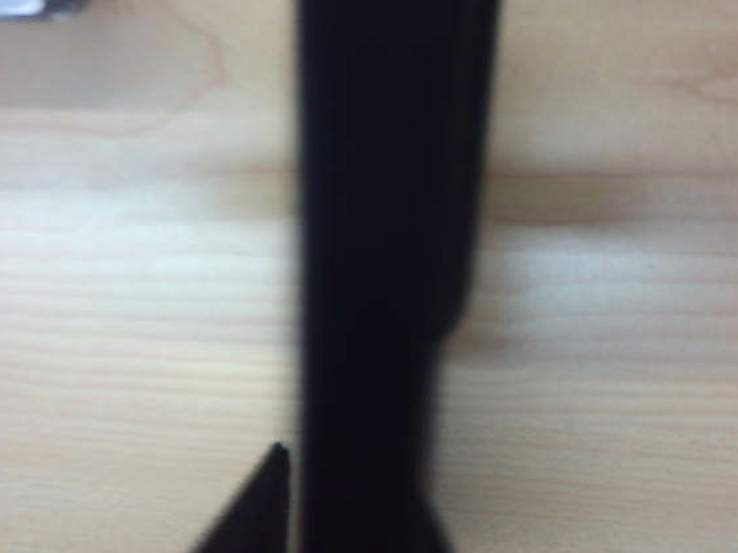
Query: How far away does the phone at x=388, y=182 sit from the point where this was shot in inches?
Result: 4.7
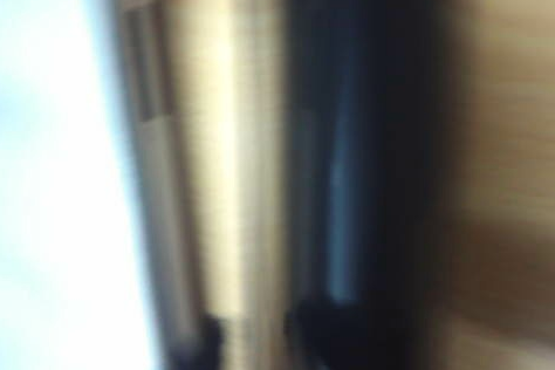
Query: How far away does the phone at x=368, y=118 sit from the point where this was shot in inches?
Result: 4.5
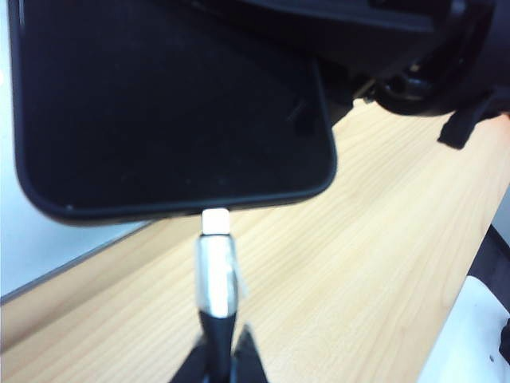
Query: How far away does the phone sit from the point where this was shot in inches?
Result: 3.6
